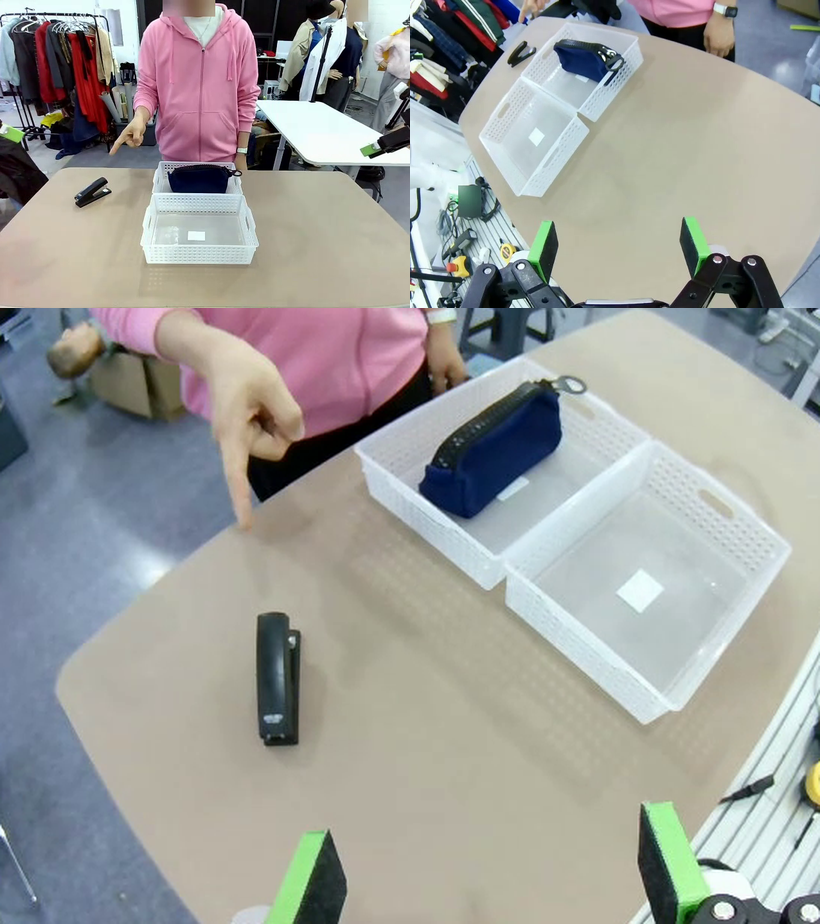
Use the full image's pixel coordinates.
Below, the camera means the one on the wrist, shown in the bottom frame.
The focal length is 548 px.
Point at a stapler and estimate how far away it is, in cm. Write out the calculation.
Location: (277, 680)
Endpoints: (278, 614), (278, 745)
Apparent span = 745 - 614 = 131 px
Physical span ≈ 12.0 cm
Depth = focal length · physical span / apparent span = 548 · 12.0 / 131 = 50.2 cm
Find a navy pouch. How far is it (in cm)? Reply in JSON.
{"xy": [493, 448], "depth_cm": 58.0}
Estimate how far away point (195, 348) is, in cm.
43.5
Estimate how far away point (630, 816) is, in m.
0.48
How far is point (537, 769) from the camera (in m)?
0.50
